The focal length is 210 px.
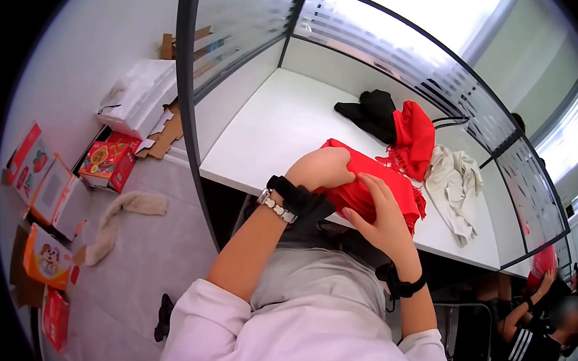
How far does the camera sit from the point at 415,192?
0.438 meters

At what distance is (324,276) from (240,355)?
233 millimetres

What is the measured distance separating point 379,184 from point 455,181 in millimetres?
456

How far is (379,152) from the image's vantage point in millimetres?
527

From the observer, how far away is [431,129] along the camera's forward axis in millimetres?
498

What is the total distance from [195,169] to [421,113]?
61.0 cm

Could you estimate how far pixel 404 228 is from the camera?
297mm

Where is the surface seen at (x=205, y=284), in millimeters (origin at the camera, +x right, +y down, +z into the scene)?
(-120, 140, 242)

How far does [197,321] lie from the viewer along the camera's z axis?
0.200 metres

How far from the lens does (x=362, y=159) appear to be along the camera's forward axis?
17.53 inches

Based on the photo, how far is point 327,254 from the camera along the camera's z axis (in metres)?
0.405

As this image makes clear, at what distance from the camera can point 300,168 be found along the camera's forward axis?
27.7 cm

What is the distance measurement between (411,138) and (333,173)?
388 mm

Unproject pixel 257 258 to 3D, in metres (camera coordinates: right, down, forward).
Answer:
(-0.043, 0.103, 0.259)

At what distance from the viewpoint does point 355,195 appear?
361 millimetres

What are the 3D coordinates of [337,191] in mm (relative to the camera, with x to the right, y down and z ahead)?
(85, 18, 356)
